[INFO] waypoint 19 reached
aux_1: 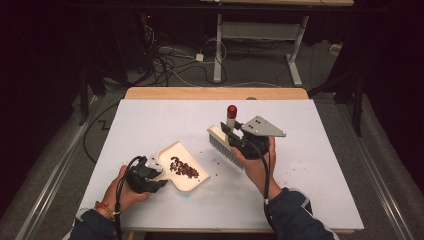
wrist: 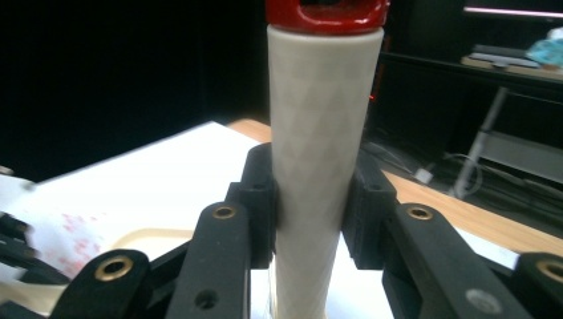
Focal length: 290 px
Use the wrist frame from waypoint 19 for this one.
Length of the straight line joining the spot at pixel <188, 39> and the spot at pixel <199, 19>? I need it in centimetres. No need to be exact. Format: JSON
{"value_cm": 10}

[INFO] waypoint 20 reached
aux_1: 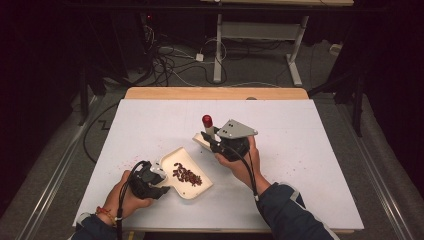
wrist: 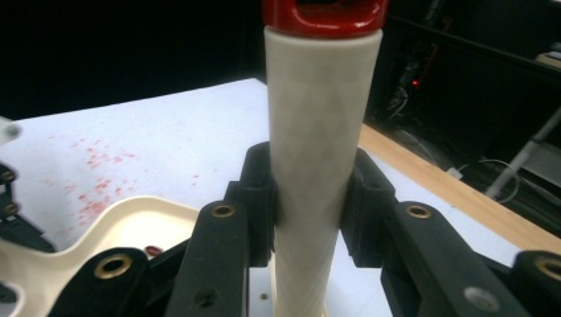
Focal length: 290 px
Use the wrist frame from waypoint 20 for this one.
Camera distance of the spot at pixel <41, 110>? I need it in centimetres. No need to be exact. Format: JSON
{"value_cm": 83}

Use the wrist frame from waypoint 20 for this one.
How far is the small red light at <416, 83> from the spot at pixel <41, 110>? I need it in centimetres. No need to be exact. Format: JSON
{"value_cm": 181}

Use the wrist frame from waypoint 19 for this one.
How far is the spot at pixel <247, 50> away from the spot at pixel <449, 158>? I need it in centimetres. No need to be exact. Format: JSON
{"value_cm": 122}

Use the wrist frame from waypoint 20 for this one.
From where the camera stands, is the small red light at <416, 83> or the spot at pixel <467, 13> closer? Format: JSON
{"value": "spot at pixel <467, 13>"}

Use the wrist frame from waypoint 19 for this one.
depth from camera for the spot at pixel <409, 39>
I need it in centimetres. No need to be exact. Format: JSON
{"value_cm": 166}

